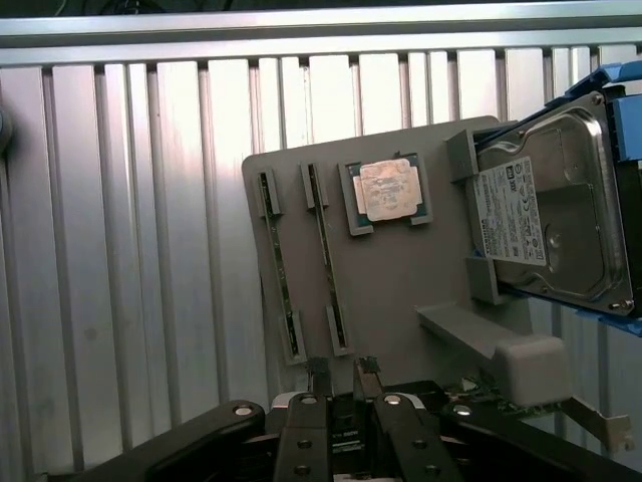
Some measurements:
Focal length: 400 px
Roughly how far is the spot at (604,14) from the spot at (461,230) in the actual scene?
About 214 millimeters.
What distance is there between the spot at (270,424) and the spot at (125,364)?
About 256 millimeters.
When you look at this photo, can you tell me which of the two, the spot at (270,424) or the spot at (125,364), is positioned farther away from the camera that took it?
The spot at (125,364).
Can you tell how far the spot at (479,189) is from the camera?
About 280 millimeters.
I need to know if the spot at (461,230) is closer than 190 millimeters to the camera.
Nope.
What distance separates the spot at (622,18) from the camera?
About 321 millimeters.
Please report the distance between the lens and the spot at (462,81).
About 317 millimeters.
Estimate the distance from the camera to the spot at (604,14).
About 320 millimeters.
